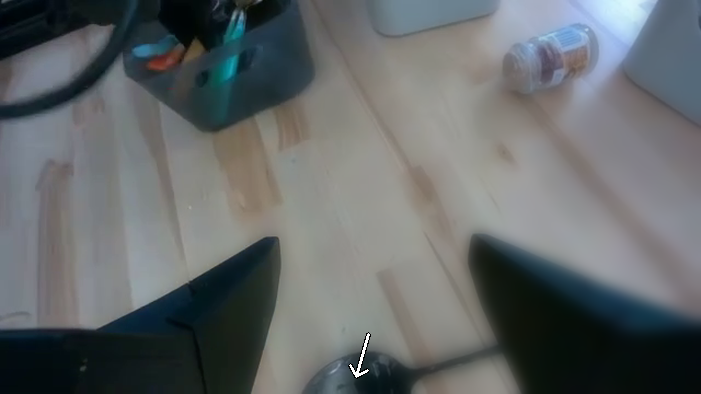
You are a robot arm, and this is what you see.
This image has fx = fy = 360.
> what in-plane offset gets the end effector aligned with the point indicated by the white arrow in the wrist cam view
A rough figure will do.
left 1 cm and down 12 cm
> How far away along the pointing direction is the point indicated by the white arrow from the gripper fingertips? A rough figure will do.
roughly 6 cm
